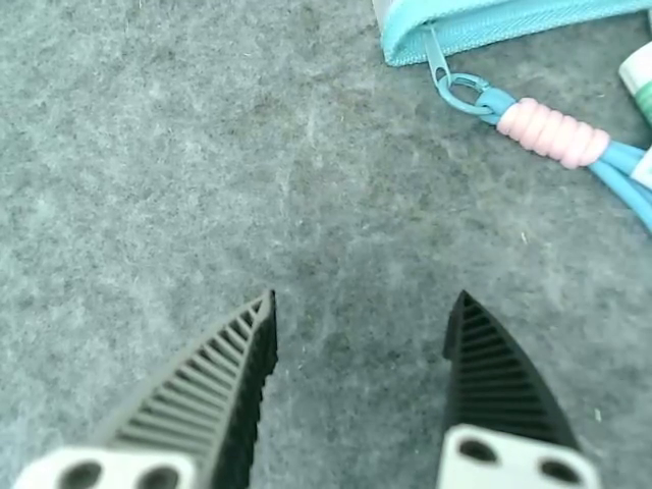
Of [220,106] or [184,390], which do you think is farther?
[220,106]

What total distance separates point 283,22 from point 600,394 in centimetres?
20.3

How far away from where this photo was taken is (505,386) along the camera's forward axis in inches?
3.96

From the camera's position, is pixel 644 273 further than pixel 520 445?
Yes

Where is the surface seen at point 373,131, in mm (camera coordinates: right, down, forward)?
(21, -51, 199)

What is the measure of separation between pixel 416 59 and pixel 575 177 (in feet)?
0.268

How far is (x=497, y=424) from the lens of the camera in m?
0.091

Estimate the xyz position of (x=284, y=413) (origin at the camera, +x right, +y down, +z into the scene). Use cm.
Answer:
(-1.5, 6.1, 17.2)

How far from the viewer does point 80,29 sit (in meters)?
0.228

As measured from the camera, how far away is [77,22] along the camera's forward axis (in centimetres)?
22.9

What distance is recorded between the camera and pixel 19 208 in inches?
8.21

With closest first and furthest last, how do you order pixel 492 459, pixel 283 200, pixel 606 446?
pixel 492 459, pixel 606 446, pixel 283 200

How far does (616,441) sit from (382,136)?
14.3cm

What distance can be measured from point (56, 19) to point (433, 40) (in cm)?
18.6

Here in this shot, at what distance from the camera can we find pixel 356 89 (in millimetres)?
205

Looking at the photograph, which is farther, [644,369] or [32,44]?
[32,44]

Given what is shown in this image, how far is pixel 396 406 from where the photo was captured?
0.555 ft

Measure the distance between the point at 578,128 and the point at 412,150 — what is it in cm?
6.2

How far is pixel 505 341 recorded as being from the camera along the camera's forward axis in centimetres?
11.3

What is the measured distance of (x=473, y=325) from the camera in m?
0.121

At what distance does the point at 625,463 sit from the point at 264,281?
14.2cm

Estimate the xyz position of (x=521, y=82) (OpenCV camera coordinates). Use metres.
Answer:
(0.081, -0.070, 0.192)

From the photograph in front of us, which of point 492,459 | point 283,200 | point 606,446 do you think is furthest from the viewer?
point 283,200
